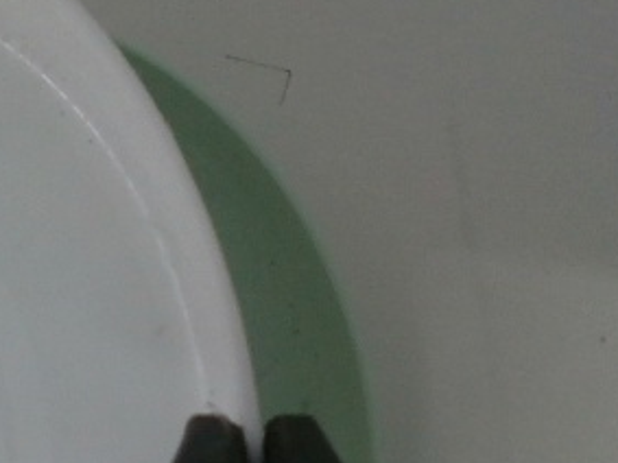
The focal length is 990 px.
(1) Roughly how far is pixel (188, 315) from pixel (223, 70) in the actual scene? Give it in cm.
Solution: ~6.6 cm
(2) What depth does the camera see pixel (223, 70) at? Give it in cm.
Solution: ~19.2 cm
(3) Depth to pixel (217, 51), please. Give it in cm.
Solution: ~19.3 cm
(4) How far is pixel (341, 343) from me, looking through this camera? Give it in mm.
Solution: ~187 mm
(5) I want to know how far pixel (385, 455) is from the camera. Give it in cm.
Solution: ~18.0 cm
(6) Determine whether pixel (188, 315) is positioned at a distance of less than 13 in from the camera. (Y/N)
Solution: Y
